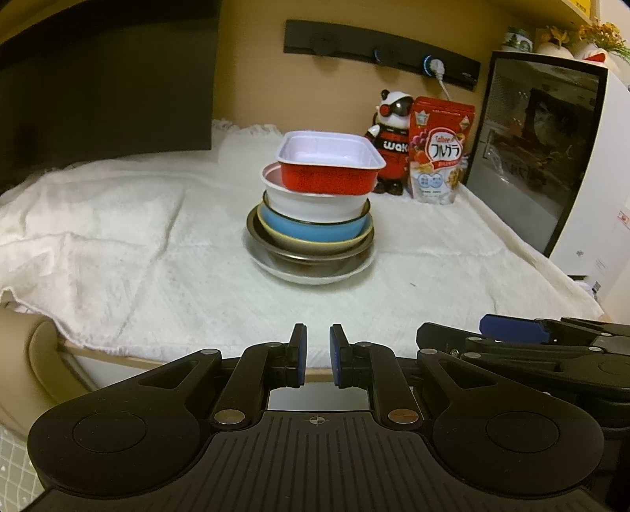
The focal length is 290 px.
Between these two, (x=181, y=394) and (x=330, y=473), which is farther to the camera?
(x=181, y=394)

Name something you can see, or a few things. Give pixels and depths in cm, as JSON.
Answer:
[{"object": "red cereal bag", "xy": [438, 158], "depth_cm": 60.6}, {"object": "blue bowl", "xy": [311, 230], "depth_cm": 34.5}, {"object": "black screen", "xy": [106, 87], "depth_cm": 44.0}, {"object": "white cloth", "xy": [118, 236], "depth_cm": 41.4}, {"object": "dark-fronted appliance", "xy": [543, 158], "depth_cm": 43.8}, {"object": "white bowl", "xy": [315, 203], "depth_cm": 32.5}]

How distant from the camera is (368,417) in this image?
0.198 ft

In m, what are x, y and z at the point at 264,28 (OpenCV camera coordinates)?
(-0.121, -0.531, 0.525)

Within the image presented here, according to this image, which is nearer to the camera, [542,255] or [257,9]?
[542,255]

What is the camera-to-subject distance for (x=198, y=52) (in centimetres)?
45.0

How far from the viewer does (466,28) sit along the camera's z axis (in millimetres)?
509

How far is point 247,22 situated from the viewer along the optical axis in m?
0.509

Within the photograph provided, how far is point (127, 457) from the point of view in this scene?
0.040 metres

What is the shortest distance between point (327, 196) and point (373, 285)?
15.2 cm

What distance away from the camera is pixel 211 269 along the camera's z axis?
0.397 meters

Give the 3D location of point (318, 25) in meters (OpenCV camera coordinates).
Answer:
(0.006, -0.528, 0.519)

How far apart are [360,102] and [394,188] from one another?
0.759ft

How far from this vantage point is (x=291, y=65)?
1.934ft

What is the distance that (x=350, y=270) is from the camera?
37.9 centimetres

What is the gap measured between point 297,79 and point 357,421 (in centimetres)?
72.2

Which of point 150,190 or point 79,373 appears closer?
point 79,373

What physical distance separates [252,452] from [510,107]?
750 millimetres
